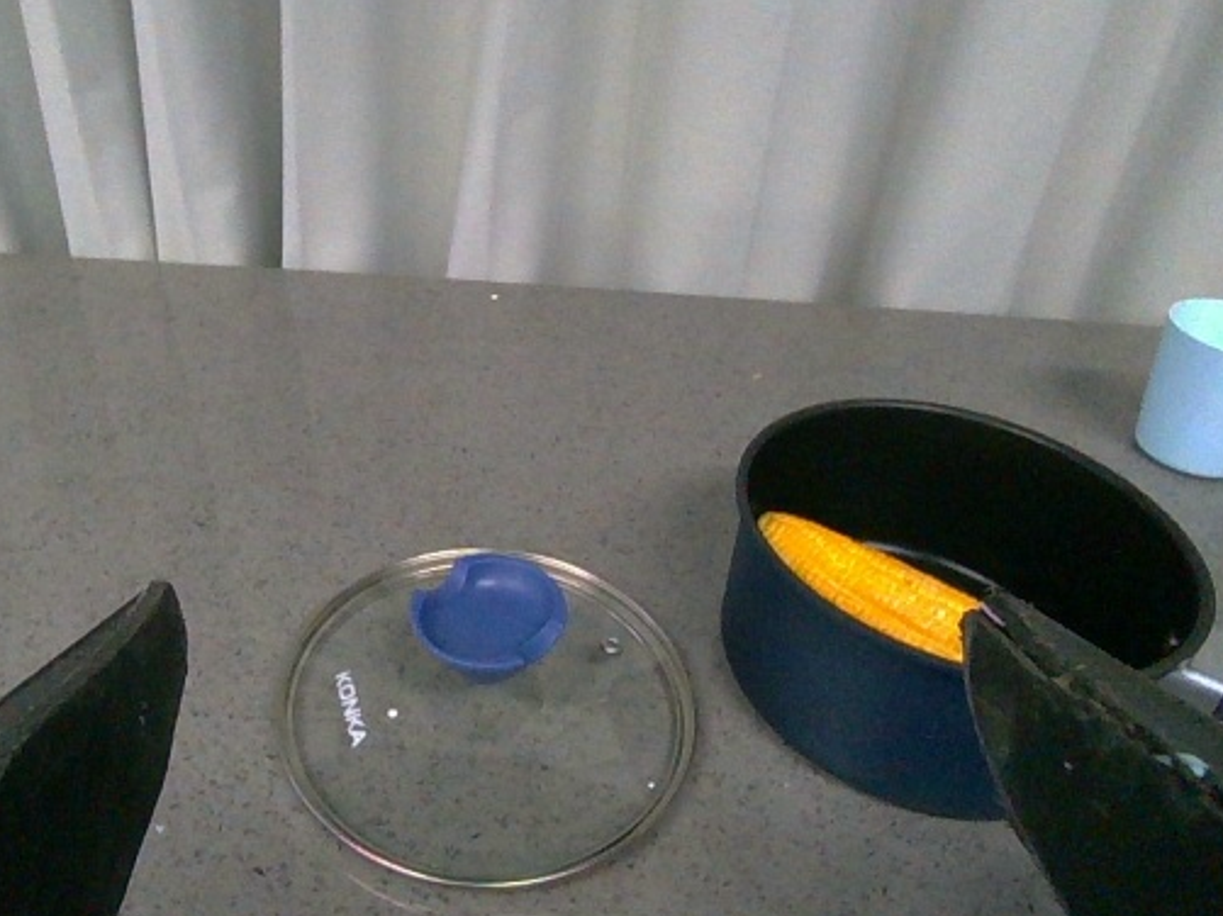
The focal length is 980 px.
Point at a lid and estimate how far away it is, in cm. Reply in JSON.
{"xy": [473, 756], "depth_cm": 37.7}
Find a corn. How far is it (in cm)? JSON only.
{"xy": [863, 581], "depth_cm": 37.2}
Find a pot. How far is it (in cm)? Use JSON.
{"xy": [973, 495], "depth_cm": 44.7}
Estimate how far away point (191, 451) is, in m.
0.555
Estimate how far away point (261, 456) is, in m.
0.550
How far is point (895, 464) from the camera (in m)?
0.456
